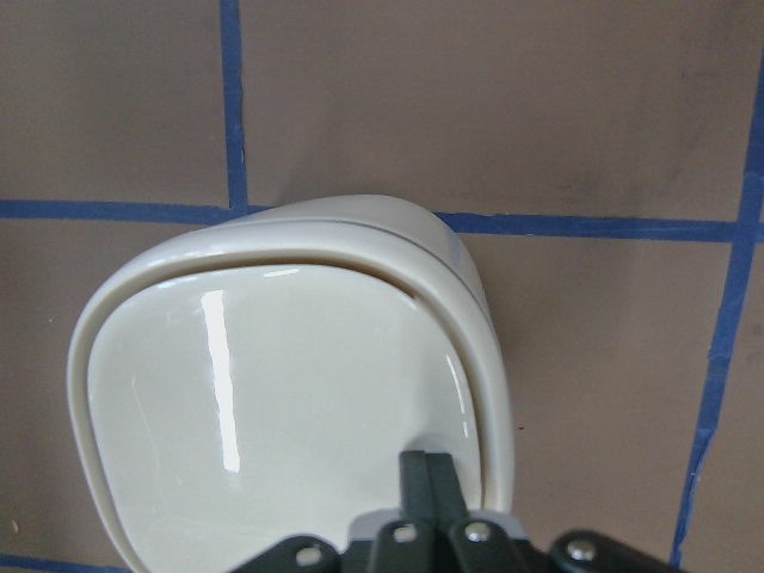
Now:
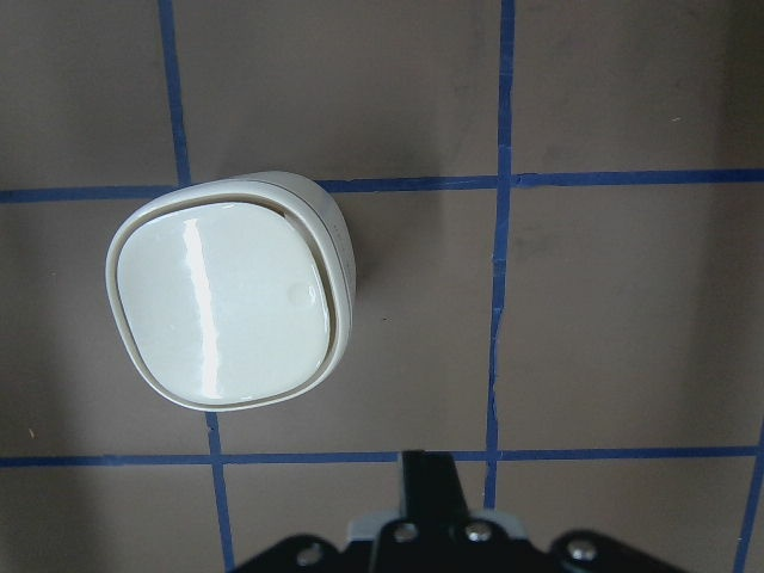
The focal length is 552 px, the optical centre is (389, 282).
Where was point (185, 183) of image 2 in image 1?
[239, 204]
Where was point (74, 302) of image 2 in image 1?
hidden
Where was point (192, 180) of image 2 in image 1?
[250, 200]
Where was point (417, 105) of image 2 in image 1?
[615, 100]
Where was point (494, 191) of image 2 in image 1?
[728, 247]
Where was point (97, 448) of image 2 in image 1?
[96, 556]
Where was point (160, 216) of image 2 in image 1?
[168, 287]
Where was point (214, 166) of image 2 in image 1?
[282, 181]
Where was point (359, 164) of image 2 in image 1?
[509, 190]
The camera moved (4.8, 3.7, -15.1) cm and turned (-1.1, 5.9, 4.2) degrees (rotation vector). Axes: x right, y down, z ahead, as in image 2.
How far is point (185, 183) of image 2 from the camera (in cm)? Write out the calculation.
Same point in image 1: (239, 204)
Lens distortion: small
With the camera's turn undone = (239, 204) rotated by (1.1, -5.9, -4.2) degrees = (169, 204)
Shift in y = 204 − 183 = 21 px
Pixels from centre = 204 − 282 = -78 px
Depth = (focal length × move down − pixels from centre × move ahead) ÷ shift = (552 × 3.7 − (-78) × (-15.1)) ÷ 21 = (2042.4 − 1177.8) ÷ 21 = 864.6 ÷ 21 = 41.2 cm
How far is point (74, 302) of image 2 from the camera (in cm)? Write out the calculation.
Same point in image 1: hidden, so can't triangulate
Depth ≈ 44.8 cm
